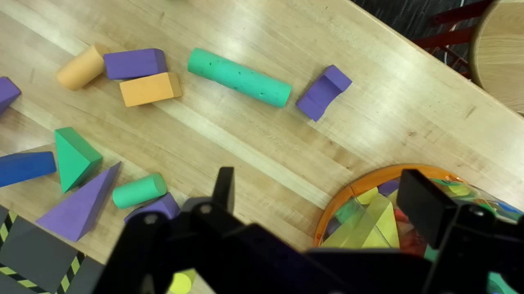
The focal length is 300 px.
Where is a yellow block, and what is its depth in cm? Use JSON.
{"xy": [153, 88], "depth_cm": 44.8}
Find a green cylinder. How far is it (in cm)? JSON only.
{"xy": [208, 65], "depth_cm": 44.1}
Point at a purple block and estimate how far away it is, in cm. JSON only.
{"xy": [129, 64], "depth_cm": 44.3}
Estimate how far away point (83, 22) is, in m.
0.465
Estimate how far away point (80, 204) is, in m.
0.479
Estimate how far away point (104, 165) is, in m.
0.507
